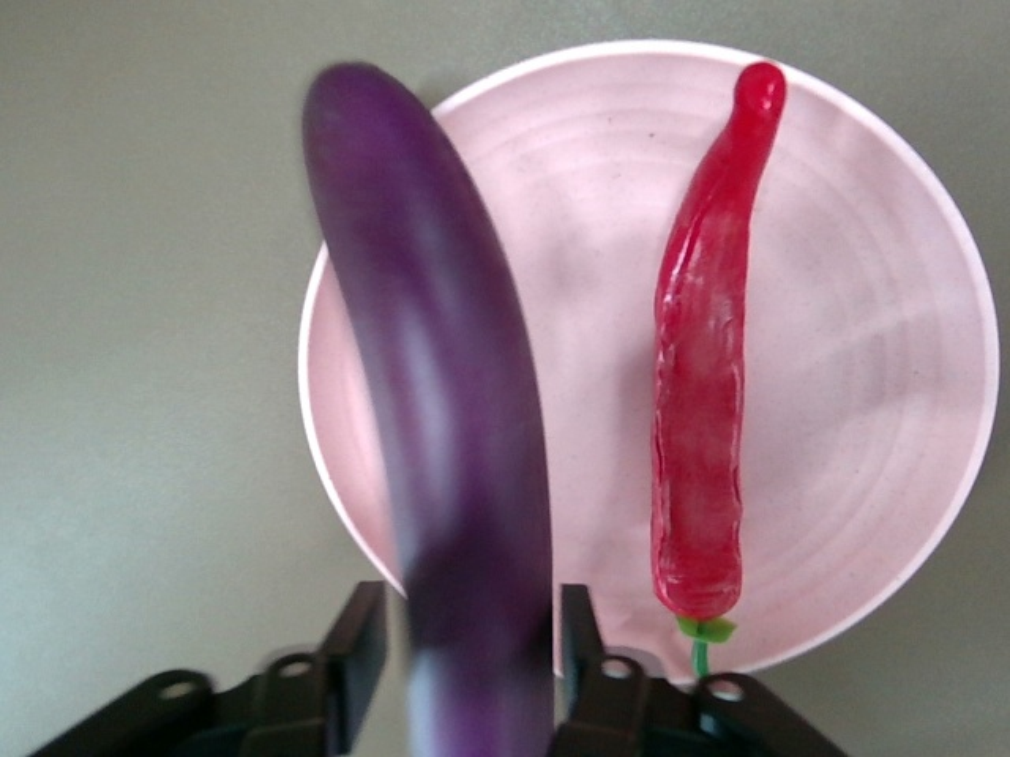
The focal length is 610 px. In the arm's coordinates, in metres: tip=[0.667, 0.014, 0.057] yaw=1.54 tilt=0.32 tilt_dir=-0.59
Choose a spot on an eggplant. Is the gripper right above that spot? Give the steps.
Eggplant: pixel (426, 283)
Going straight down, the gripper lands at: (471, 616)
Offset right in the picture: about -0.008 m
Offset up in the picture: about 0.089 m
Picture right, in the arm's axes = (cos(yaw), sin(yaw)) = (cos(1.54), sin(1.54)) = (0.031, 1.000)
Picture up, in the arm's axes = (-sin(yaw), cos(yaw)) = (-1.000, 0.031)
Move = offset right * picture right + offset up * picture up = -0.008 * (0.031, 1.000) + 0.089 * (-1.000, 0.031) = (-0.089, -0.005) m
New position = tip + move = (0.667, 0.014) + (-0.089, -0.005) = (0.578, 0.009) m
Distance to move = sqrt((-0.089)^2 + (-0.005)^2) = 0.089 m
Lined up (within 0.02 m)? 0.089 >= 0.02, so no
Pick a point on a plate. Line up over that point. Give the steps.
Plate: pixel (584, 142)
Going straight down, the gripper lands at: (471, 616)
Offset right in the picture: about 0.024 m
Offset up in the picture: about 0.119 m
Picture right, in the arm's axes = (cos(yaw), sin(yaw)) = (cos(1.54), sin(1.54)) = (0.031, 1.000)
Picture up, in the arm's axes = (-sin(yaw), cos(yaw)) = (-1.000, 0.031)
Move = offset right * picture right + offset up * picture up = 0.024 * (0.031, 1.000) + 0.119 * (-1.000, 0.031) = (-0.118, 0.028) m
New position = tip + move = (0.667, 0.014) + (-0.118, 0.028) = (0.549, 0.042) m
Distance to move = sqrt((-0.118)^2 + 0.028^2) = 0.121 m
Already lined up (within 0.02 m)? 0.121 >= 0.02, so no
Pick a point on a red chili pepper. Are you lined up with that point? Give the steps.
Red chili pepper: pixel (703, 272)
Going straight down, the gripper lands at: (471, 616)
Offset right in the picture: about 0.056 m
Offset up in the picture: about 0.087 m
Picture right, in the arm's axes = (cos(yaw), sin(yaw)) = (cos(1.54), sin(1.54)) = (0.031, 1.000)
Picture up, in the arm's axes = (-sin(yaw), cos(yaw)) = (-1.000, 0.031)
Move = offset right * picture right + offset up * picture up = 0.056 * (0.031, 1.000) + 0.087 * (-1.000, 0.031) = (-0.085, 0.059) m
New position = tip + move = (0.667, 0.014) + (-0.085, 0.059) = (0.582, 0.073) m
Distance to move = sqrt((-0.085)^2 + 0.059^2) = 0.103 m
Lined up (within 0.02 m)? 0.103 >= 0.02, so no
